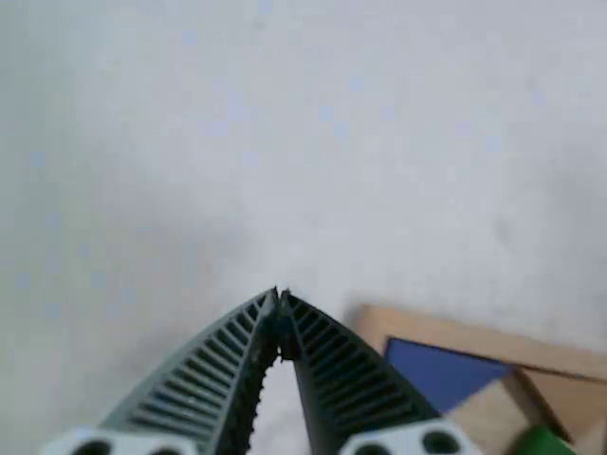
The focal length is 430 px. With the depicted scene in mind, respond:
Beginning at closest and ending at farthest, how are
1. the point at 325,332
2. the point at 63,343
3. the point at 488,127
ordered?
the point at 325,332, the point at 63,343, the point at 488,127

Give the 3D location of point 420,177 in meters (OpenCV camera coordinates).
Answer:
(0.045, -0.016, 0.154)

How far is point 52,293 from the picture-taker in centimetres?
13.7

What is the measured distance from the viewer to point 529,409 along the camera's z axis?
0.150 m

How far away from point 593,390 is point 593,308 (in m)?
0.029

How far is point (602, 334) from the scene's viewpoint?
0.156 m

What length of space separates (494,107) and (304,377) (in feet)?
0.401

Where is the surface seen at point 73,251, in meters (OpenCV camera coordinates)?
(-0.070, 0.009, 0.139)

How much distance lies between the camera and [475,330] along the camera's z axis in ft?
0.488

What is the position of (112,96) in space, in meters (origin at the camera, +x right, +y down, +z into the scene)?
(-0.060, -0.042, 0.144)

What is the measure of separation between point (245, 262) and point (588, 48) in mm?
155

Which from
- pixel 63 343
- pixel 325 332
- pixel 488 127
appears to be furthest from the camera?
pixel 488 127

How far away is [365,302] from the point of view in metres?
0.148

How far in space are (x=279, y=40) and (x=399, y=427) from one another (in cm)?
12.8

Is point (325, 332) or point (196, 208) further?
point (196, 208)

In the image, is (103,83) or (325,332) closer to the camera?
(325,332)

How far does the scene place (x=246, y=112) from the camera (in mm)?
149

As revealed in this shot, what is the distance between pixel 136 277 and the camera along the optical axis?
140 mm

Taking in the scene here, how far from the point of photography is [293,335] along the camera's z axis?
10.8 centimetres

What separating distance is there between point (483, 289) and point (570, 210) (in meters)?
0.045

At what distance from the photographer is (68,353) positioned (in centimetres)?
13.6

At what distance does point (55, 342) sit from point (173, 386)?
67mm
